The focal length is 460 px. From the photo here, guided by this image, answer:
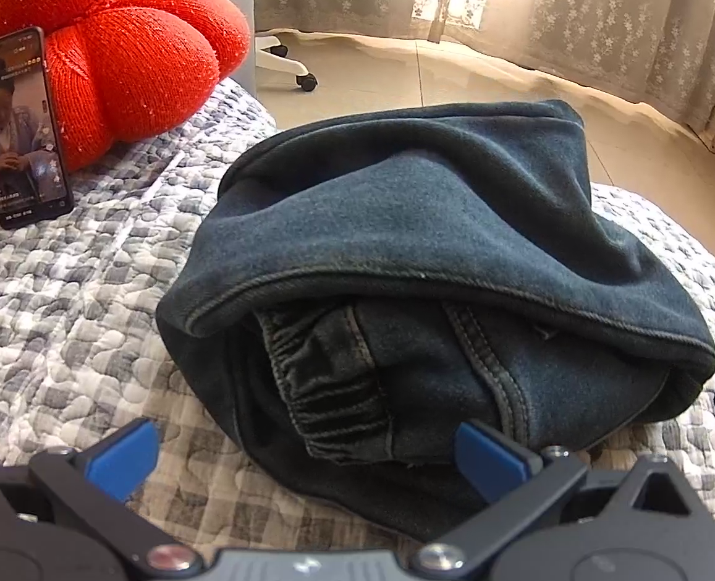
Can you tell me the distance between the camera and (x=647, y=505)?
7.7 centimetres

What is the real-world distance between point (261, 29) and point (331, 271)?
1.86 meters

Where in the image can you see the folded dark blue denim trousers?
(437, 262)

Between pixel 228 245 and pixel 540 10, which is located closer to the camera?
pixel 228 245

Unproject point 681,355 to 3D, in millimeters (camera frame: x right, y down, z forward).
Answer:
(165, 30, 189)

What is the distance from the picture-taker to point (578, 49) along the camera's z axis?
5.044 ft

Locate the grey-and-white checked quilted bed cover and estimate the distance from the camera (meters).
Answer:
[4,324], 0.245 meters

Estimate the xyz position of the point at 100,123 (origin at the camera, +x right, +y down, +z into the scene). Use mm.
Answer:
(-209, -143, 323)

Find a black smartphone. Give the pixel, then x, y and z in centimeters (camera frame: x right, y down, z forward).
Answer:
(19, 126), at (-26.0, -13.5, 27.5)

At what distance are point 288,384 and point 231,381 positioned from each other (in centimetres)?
5.3

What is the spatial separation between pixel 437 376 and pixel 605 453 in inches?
5.63

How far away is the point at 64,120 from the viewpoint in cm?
29.6

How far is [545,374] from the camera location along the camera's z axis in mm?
172

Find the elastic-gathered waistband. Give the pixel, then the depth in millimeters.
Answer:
(332, 373), 163 millimeters

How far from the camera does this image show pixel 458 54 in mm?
1693

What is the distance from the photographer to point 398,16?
1589 millimetres

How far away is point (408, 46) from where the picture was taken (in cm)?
170.5

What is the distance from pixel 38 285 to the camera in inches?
10.69

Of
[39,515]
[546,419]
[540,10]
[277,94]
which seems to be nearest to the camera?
[39,515]

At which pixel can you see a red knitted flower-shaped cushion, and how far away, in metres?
(97, 21), 0.328 metres

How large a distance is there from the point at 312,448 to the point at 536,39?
187.4 cm

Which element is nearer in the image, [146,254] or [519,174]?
[519,174]
